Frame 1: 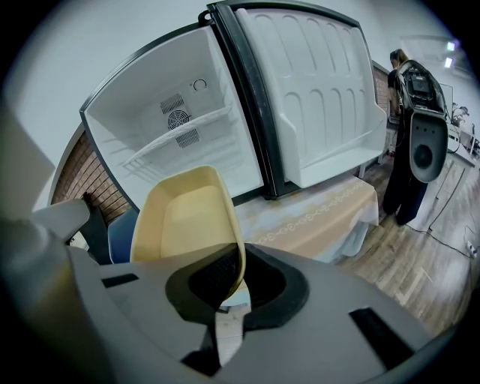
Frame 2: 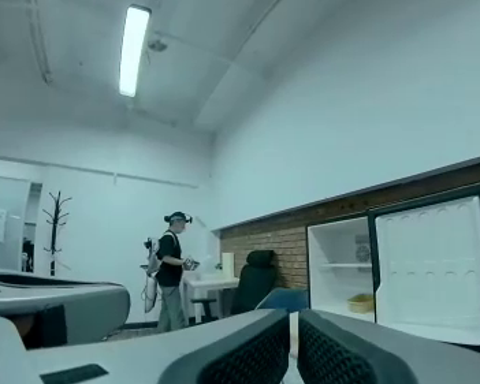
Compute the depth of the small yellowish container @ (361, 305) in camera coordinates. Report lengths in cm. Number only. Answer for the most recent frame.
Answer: 72.5
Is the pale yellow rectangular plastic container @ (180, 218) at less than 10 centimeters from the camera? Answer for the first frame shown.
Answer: No.
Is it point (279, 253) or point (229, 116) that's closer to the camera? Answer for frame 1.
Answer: point (279, 253)
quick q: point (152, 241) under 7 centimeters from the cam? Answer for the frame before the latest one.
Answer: No.
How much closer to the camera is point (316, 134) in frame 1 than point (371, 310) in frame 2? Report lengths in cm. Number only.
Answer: 47.9
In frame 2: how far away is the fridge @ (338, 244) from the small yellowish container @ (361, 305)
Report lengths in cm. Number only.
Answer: 40.0
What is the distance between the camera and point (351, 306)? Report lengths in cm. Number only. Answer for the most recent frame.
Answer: 76.6
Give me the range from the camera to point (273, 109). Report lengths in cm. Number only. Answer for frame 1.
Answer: 17.8
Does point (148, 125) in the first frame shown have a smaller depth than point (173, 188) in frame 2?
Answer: Yes.
